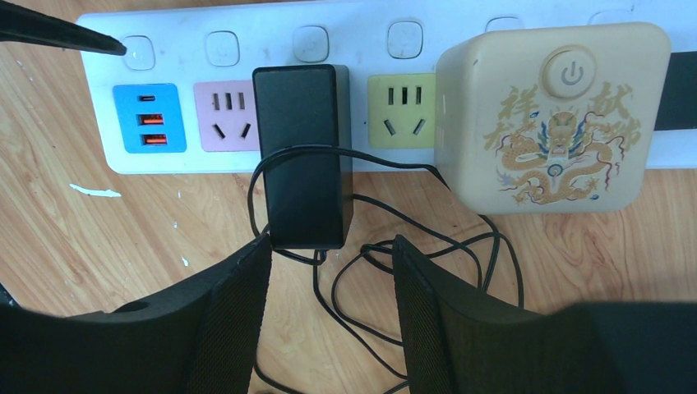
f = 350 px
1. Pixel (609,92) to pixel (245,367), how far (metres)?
0.136
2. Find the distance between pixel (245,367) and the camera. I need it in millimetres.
110
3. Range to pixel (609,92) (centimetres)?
9.9
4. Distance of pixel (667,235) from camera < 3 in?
No.
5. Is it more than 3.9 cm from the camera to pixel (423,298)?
Yes.
